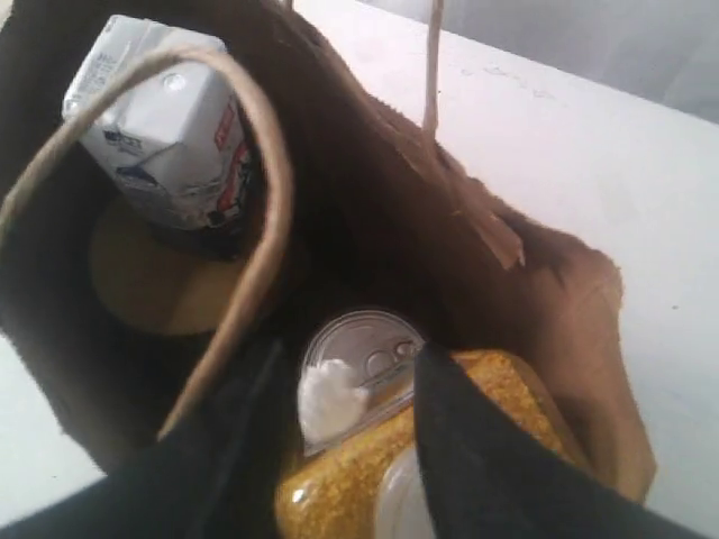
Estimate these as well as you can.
The spot at pixel column 540, row 511 or the spot at pixel column 562, row 75, farther from camera?

The spot at pixel column 562, row 75.

How far back from the lens is the spot at pixel column 180, row 91, in centimeters?

Approximately 17.8 cm.

I'd like to know the distance between the spot at pixel column 561, row 112 and the spot at pixel column 690, row 348. In centimeters, please.

That's roughly 22.8 cm.

Estimate depth: the spot at pixel column 245, row 463. In centimeters, please.

Looks like 7.3 cm.

Find the real distance, not the image one, between the spot at pixel column 562, row 75 and the spot at pixel column 180, row 91. In centimeters, please.

44.5 cm

